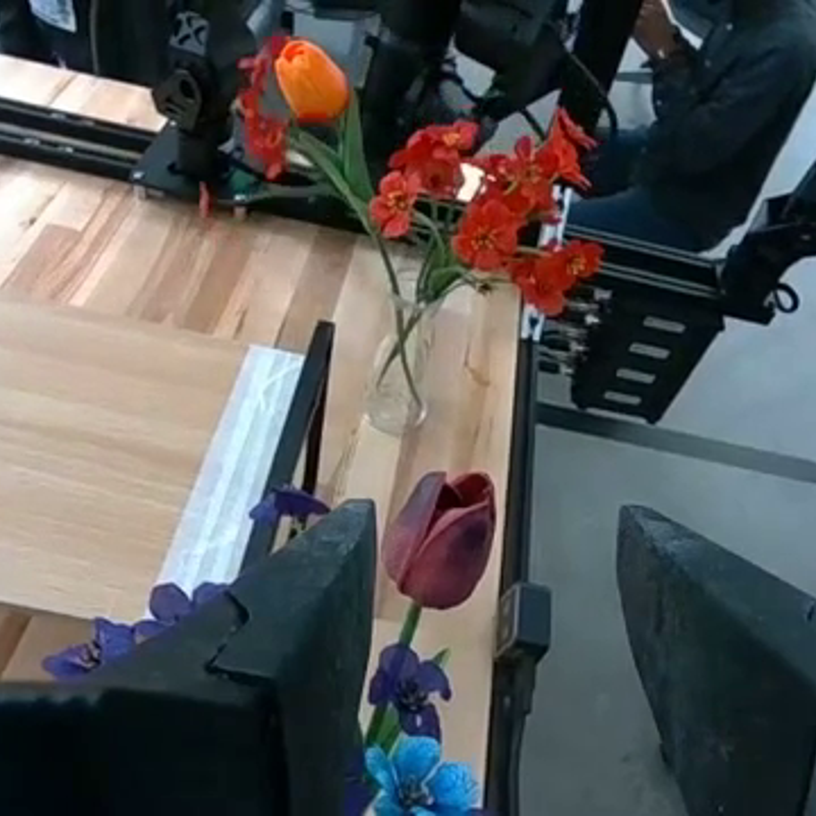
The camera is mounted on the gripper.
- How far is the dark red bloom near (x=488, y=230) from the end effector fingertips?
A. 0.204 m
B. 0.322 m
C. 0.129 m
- B
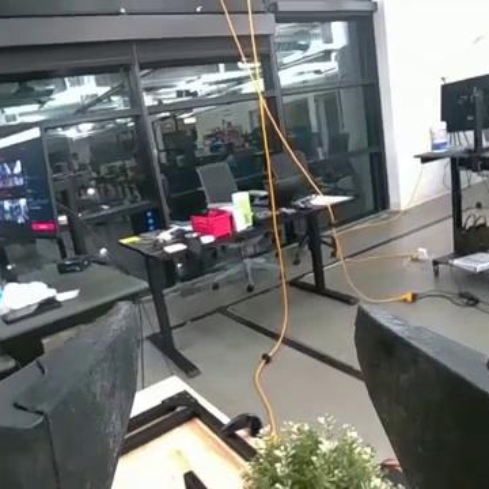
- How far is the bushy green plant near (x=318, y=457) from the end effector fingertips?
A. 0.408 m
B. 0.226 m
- A
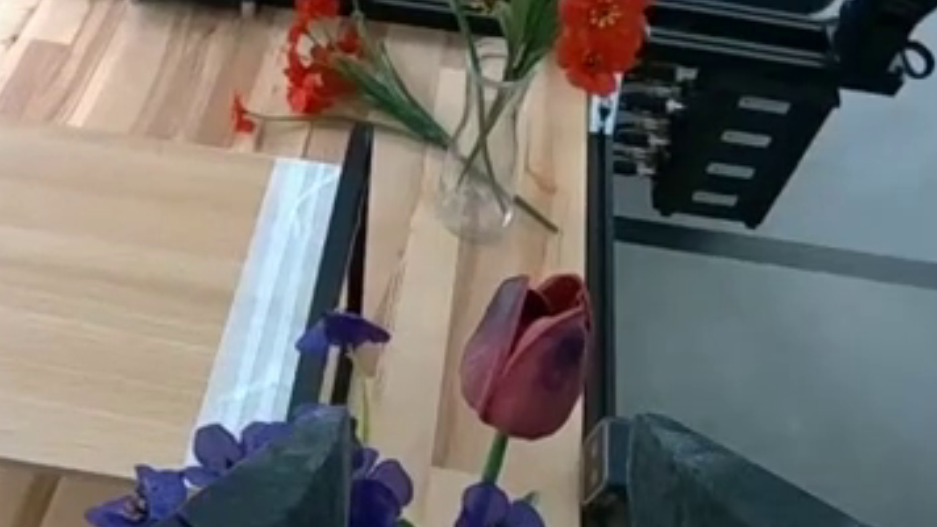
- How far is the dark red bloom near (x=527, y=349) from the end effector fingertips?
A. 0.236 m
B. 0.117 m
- B
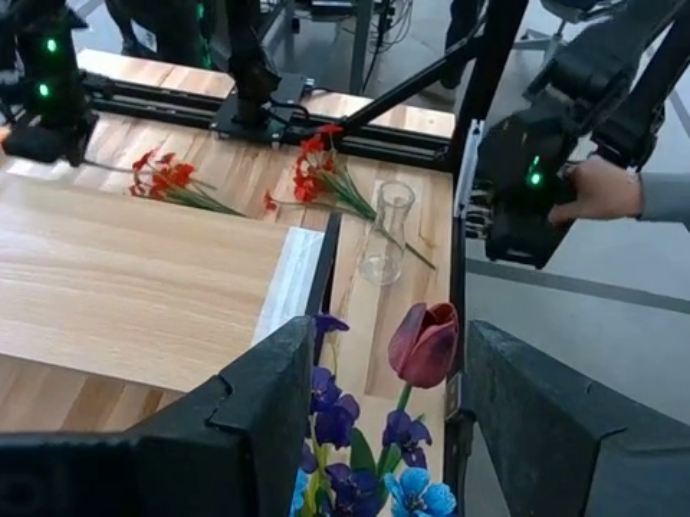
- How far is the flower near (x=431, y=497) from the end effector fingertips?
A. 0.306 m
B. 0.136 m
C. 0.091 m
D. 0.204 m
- B
